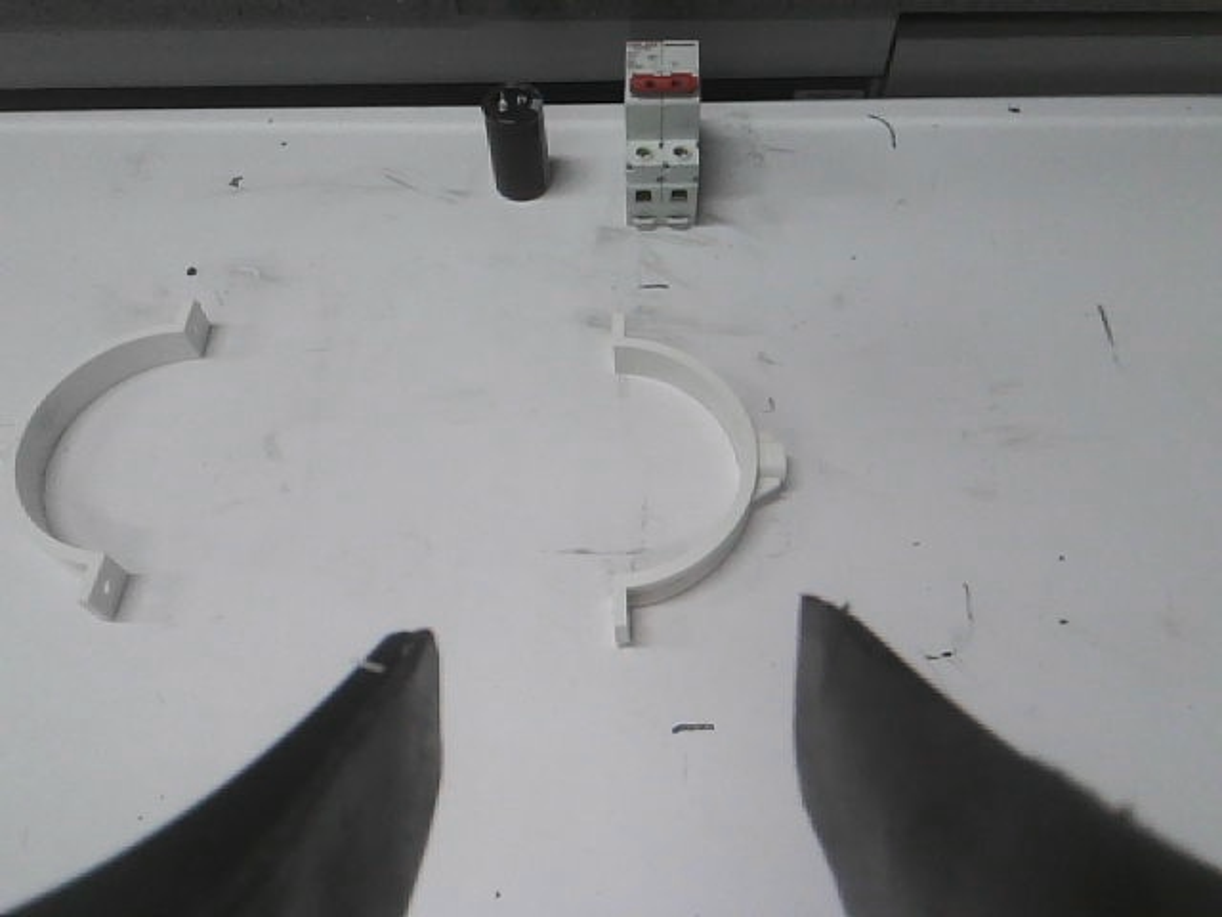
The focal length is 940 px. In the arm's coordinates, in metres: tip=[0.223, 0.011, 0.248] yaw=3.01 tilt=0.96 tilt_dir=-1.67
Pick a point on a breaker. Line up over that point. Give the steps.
Breaker: pixel (663, 67)
Going straight down, the gripper lands: below the picture
Offset right in the picture ~ 0.015 m
Offset up in the picture ~ 0.352 m
Picture right, in the arm's axes = (cos(yaw), sin(yaw)) = (cos(3.01), sin(3.01)) = (-0.991, 0.131)
Picture up, in the arm's axes = (-sin(yaw), cos(yaw)) = (-0.131, -0.991)
Move = offset right * picture right + offset up * picture up = 0.015 * (-0.991, 0.131) + 0.352 * (-0.131, -0.991) = (-0.061, -0.347) m
New position = tip + move = (0.223, 0.011) + (-0.061, -0.347) = (0.162, -0.336) m
Length of the move = sqrt((-0.061)**2 + (-0.347)**2) = 0.352 m
Lined up before moving (within 0.02 m)? 0.352 >= 0.02, so no
